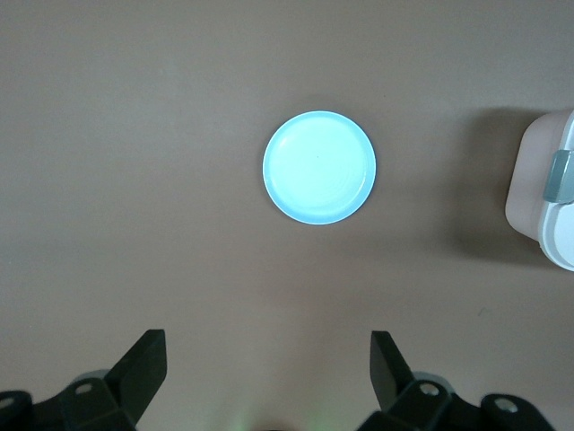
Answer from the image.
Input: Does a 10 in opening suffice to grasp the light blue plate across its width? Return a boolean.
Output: true
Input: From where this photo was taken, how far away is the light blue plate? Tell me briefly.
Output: 23.1 in from the camera.
